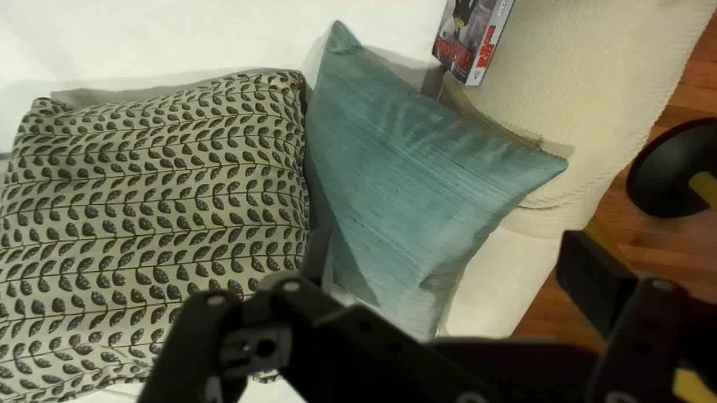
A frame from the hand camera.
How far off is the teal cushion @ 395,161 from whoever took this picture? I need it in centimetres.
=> 55.0 centimetres
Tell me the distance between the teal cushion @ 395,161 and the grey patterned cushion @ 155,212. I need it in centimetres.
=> 30.3 centimetres
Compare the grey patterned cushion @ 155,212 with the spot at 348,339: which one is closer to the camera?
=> the spot at 348,339
